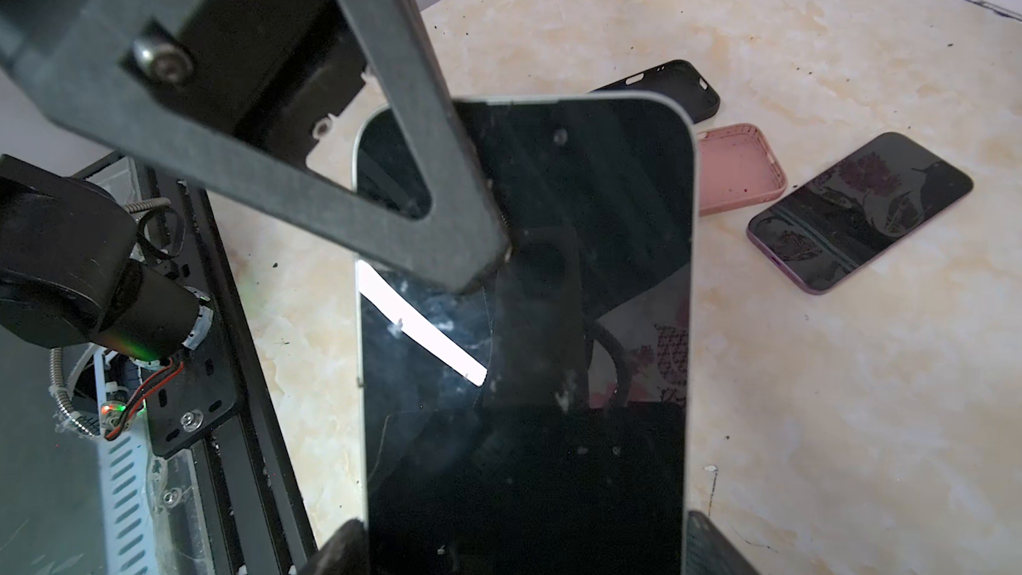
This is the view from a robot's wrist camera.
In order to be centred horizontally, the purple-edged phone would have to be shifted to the left.
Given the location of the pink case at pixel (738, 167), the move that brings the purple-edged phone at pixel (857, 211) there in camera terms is 0.066 m left, 0.043 m up and 0.041 m forward.
